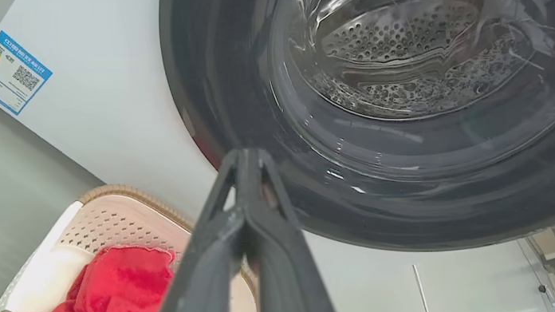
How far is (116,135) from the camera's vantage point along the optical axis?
44.8cm

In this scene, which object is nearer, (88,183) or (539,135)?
(539,135)

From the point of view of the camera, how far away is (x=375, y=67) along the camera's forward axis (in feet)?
1.348

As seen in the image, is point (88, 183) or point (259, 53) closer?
point (259, 53)

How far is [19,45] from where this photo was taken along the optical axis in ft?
1.265

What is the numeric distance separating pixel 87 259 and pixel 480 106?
48.2 centimetres

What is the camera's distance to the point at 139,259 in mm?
483

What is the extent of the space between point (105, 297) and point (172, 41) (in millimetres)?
305

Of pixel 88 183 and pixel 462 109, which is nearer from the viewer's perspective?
pixel 462 109

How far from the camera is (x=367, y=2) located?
1.188 ft

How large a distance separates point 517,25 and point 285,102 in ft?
0.707

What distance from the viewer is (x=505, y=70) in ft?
1.260

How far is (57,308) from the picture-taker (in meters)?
0.427

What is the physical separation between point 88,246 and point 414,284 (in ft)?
3.874

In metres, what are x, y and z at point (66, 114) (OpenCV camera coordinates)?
(-0.247, -0.049, 0.436)

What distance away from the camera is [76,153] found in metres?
0.476

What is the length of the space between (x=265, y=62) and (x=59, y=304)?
1.188 ft

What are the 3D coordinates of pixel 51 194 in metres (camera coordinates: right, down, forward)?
(-0.317, 0.054, 0.522)

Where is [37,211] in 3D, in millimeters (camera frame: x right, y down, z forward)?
(-320, 75, 495)

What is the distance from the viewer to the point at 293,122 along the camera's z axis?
1.377ft

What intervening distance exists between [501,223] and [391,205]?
117 millimetres
